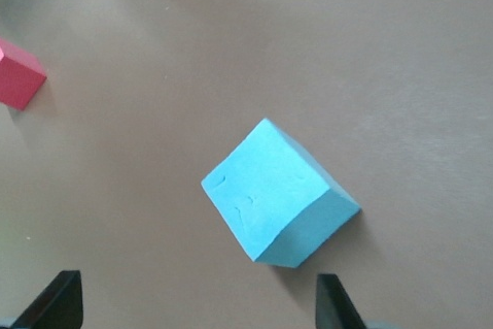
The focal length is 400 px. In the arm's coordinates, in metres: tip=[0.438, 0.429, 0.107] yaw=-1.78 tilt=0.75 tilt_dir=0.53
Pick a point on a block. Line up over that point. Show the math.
Block: pixel (280, 202)
Where the gripper would land: (305, 290)
Error right in the image ≈ 0.015 m (as if seen from straight overhead; perspective puts the point's pixel left of the landing spot)
Error up in the image ≈ 0.041 m
Image right, in the arm's axes = (cos(yaw), sin(yaw)) = (cos(-1.78), sin(-1.78)) = (-0.208, -0.978)
Image up, in the arm's axes = (-sin(yaw), cos(yaw)) = (0.978, -0.208)
Move = error right × image right + error up × image up = 0.015 × (-0.208, -0.978) + 0.041 × (0.978, -0.208) = (0.037, -0.023) m
New position = tip + move = (0.438, 0.429) + (0.037, -0.023) = (0.475, 0.406) m
Length of the move = √(0.037² + (-0.023)²) = 0.044 m
Lined up before the move (within 0.02 m)? 0.044 ≥ 0.02, so no
